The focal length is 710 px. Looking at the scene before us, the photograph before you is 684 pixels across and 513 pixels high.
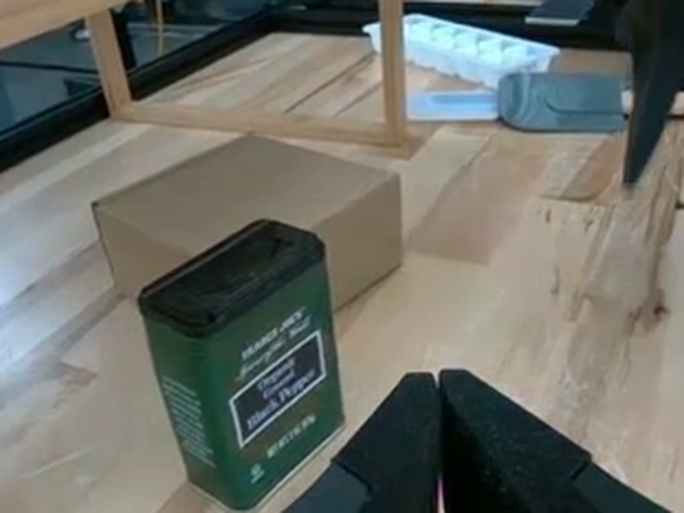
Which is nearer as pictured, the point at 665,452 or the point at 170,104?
the point at 665,452

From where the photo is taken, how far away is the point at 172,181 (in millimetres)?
367

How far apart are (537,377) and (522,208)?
15.3 cm

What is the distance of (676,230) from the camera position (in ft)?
1.276

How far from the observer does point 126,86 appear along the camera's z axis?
2.033 ft

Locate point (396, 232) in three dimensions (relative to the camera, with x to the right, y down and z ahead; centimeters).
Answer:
(2.9, -1.2, 37.0)

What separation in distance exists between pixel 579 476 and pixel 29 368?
1.040 ft

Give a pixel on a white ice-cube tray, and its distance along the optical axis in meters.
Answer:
(462, 42), 0.662 meters

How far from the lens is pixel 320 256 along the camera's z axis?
242 millimetres

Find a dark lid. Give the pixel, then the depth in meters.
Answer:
(234, 274), 0.230 meters

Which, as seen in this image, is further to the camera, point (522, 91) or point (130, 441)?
point (522, 91)

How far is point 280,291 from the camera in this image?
0.760 feet

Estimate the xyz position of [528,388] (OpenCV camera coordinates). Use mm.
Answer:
(78, 55, 292)

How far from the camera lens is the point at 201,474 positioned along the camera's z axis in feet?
0.822

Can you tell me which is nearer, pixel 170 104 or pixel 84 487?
pixel 84 487

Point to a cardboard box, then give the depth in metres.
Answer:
(203, 197), 0.350 metres

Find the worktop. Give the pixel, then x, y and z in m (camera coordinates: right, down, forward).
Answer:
(678, 437), at (0.126, 0.068, 0.261)

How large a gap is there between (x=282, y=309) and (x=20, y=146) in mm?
420

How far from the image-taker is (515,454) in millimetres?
74

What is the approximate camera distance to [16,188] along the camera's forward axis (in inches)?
20.41

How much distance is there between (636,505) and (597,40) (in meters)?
0.683
